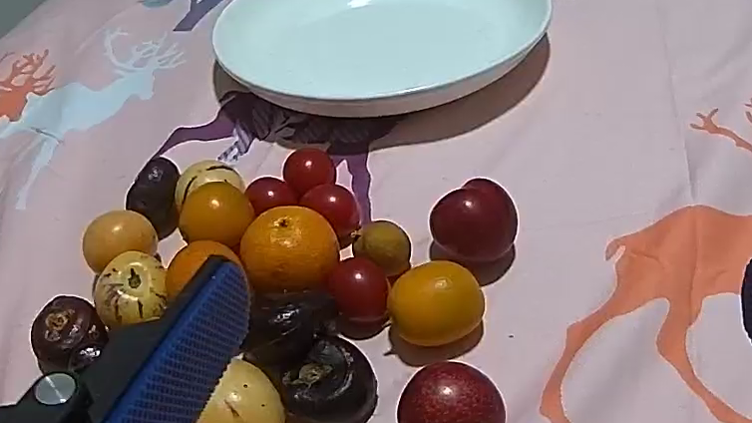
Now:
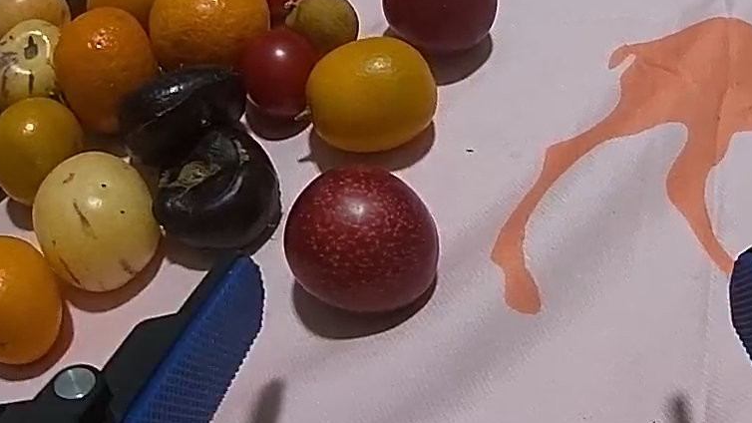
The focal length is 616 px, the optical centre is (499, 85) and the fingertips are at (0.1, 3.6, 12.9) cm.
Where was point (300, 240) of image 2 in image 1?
[414, 417]
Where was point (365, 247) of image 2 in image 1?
[463, 417]
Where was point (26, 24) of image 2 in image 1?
[126, 255]
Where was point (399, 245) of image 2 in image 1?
[483, 413]
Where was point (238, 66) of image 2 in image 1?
[328, 289]
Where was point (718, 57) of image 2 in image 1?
[688, 240]
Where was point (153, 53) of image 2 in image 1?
[250, 280]
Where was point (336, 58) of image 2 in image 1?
[409, 281]
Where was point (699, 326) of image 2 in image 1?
out of view
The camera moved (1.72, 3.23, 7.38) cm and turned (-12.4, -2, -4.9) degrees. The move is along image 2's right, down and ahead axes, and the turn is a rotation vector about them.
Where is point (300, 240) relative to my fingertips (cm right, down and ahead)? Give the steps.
Same point in image 1: (414, 417)
Lens distortion: large, but it mostly cancels out here
Corrected for the turn = (414, 417) rotated by (12.4, 2, 4.9) degrees = (422, 253)
Disparity in x = 422 - 300 = 122 px
Pixels from centre = 422 - 499 = -77 px
Depth = (focal length * move right - pixels from centre * move ahead) / disparity = (616 * 1.72 - (-77) * 7.38) / 122 = (1059.52 - (-568.26)) / 122 = 1627.78 / 122 = 13.3 cm
Right of the camera ≈ -4.6 cm
Down from the camera ≈ 3.6 cm
From the fingertips = (right, down, depth) - fingertips = (-4.6, 3.6, 13.3) - (0.1, 3.6, 12.9) = (-4.7, 0.0, 0.4) cm
If I closed now, would that point be between the fingertips? maybe
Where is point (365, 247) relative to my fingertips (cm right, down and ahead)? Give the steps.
Same point in image 1: (463, 417)
Lens distortion: large, but it mostly cancels out here
Corrected for the turn = (463, 417) rotated by (12.4, 2, 4.9) degrees = (466, 257)
Disparity in x = 466 - 365 = 101 px
Pixels from centre = 466 - 499 = -33 px
Depth = (focal length * move right - pixels from centre * move ahead) / disparity = (616 * 1.72 - (-33) * 7.38) / 101 = (1059.52 - (-243.54)) / 101 = 1303.06 / 101 = 12.9 cm
Right of the camera = (x - centre x) * depth / focal length = (365 - 499) * 12.9 / 616 = -2.8 cm
Down from the camera = (y - centre y) * depth / focal length = (247 - 85) * 12.9 / 616 = 3.4 cm
From the fingertips = (right, down, depth) - fingertips = (-2.8, 3.4, 12.9) - (0.1, 3.6, 12.9) = (-2.9, -0.2, 0.0) cm
If I closed now, would that point be between the fingertips? maybe
